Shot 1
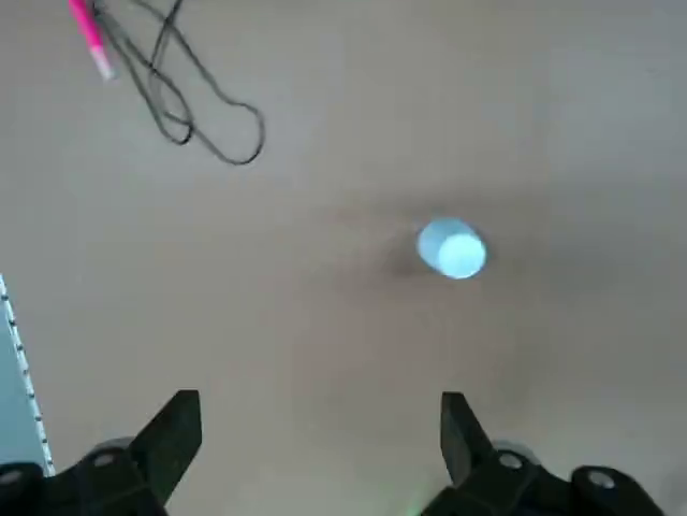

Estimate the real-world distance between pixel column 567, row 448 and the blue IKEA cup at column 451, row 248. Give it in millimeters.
Going straight from pixel column 567, row 448 to the blue IKEA cup at column 451, row 248 covers 422 millimeters.

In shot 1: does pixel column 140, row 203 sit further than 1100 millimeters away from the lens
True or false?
false

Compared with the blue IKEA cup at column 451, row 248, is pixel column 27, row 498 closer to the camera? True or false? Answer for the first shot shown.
true

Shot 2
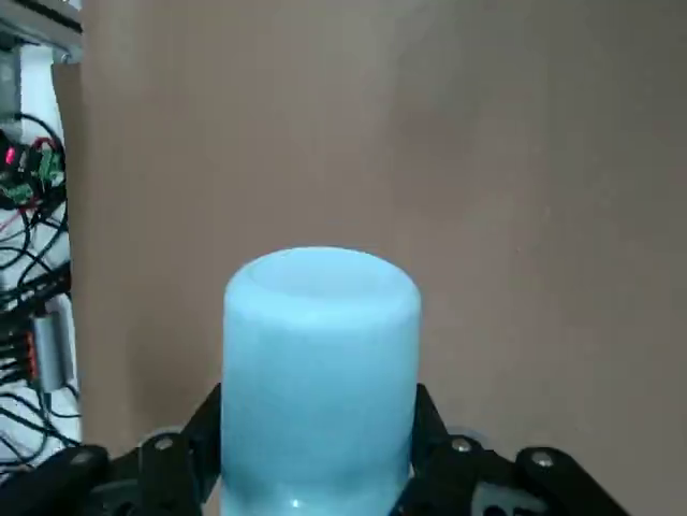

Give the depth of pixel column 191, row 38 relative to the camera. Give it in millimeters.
The estimated depth of pixel column 191, row 38 from the camera is 406 millimeters.

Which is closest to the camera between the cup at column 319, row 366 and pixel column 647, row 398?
Of the cup at column 319, row 366 and pixel column 647, row 398, the one in front from the camera's view is the cup at column 319, row 366.

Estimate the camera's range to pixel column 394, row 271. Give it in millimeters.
The camera depth at pixel column 394, row 271 is 124 millimeters.

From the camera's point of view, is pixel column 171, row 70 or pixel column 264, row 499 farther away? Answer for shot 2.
From the camera's viewpoint, the farther of pixel column 264, row 499 and pixel column 171, row 70 is pixel column 171, row 70.

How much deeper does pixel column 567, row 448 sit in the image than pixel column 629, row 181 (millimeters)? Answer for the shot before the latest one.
Measured from the camera, pixel column 567, row 448 sits behind pixel column 629, row 181 by 98 millimeters.

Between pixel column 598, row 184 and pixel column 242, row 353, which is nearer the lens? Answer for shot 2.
The nearer to the camera, of pixel column 242, row 353 and pixel column 598, row 184, is pixel column 242, row 353.

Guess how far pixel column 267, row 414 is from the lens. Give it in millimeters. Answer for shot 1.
Pixel column 267, row 414 sits 646 millimeters from the camera.

